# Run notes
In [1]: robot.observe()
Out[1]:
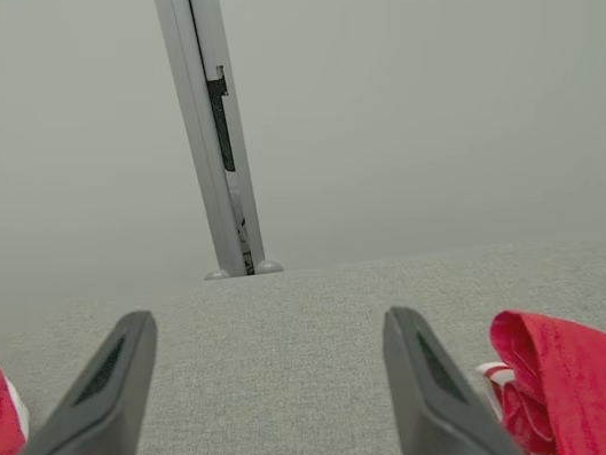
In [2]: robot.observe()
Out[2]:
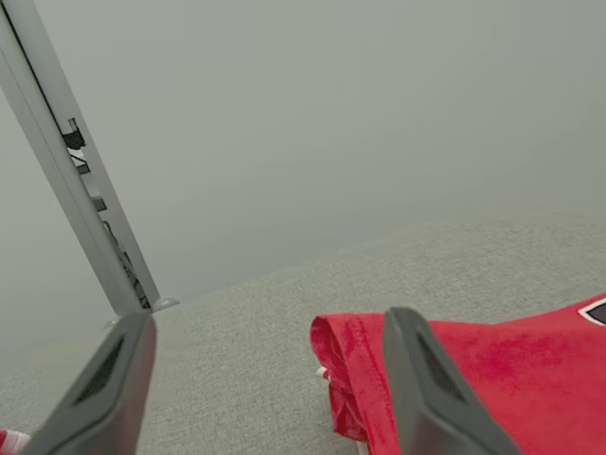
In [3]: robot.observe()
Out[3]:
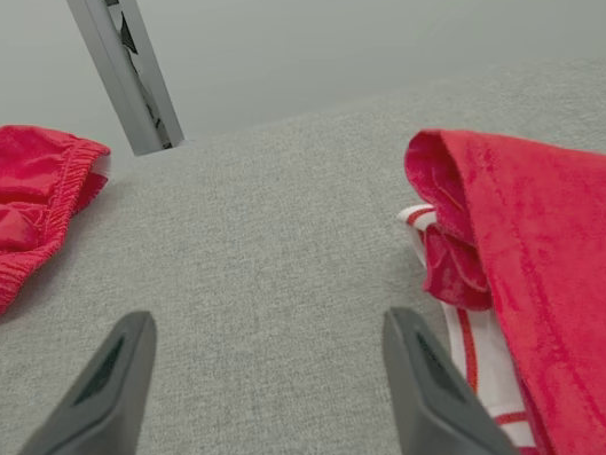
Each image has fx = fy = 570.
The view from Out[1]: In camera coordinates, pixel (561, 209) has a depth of 0.75 meters.
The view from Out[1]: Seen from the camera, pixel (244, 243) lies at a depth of 0.79 meters.
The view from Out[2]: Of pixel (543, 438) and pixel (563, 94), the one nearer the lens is pixel (543, 438).
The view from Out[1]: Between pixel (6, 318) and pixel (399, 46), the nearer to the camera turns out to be pixel (6, 318).
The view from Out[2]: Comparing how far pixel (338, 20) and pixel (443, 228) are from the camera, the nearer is pixel (443, 228).
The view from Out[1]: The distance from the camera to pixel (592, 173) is 0.73 meters.
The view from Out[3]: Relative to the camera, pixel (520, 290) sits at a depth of 0.15 meters.
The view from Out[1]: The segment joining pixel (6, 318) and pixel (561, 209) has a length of 0.66 meters.
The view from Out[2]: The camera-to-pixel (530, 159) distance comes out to 0.80 meters.
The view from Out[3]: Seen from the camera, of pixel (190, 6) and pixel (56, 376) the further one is pixel (190, 6).
